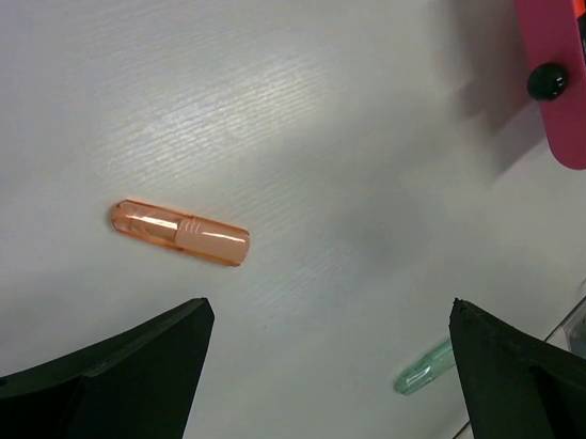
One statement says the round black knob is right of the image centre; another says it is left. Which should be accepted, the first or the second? The first.
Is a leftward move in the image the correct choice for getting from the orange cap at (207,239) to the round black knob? No.
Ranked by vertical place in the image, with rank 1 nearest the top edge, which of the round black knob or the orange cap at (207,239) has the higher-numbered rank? The orange cap.
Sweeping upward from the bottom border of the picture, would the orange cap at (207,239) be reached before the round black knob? Yes.
